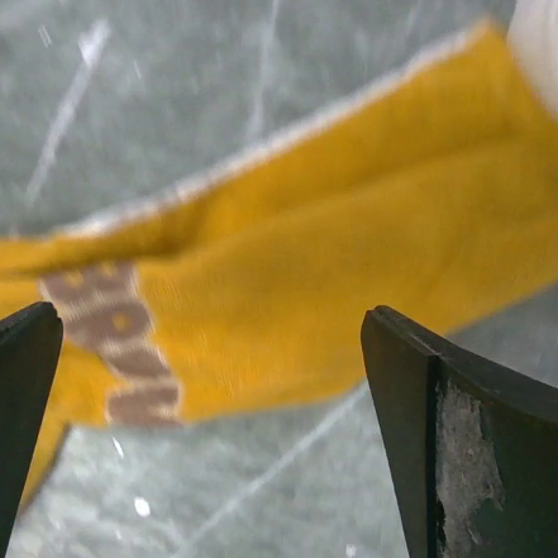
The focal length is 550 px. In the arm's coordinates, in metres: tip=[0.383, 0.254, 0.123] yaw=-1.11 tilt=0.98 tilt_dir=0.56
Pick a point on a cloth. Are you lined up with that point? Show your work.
Cloth: pixel (434, 203)
Where the gripper would land if it went straight down: (244, 317)
Offset right in the picture ≈ 0.077 m
Offset up in the picture ≈ 0.045 m
Picture right, in the arm's axes = (cos(yaw), sin(yaw)) = (cos(-1.11), sin(-1.11)) = (0.445, -0.896)
Picture up, in the arm's axes = (-sin(yaw), cos(yaw)) = (0.896, 0.445)
Move = offset right × picture right + offset up × picture up = 0.077 × (0.445, -0.896) + 0.045 × (0.896, 0.445) = (0.075, -0.049) m
Target = tip + move = (0.383, 0.254) + (0.075, -0.049) = (0.458, 0.205) m
Distance to move = √(0.075² + (-0.049)²) = 0.090 m
Lined up (within 0.02 m)? 0.090 ≥ 0.02, so no
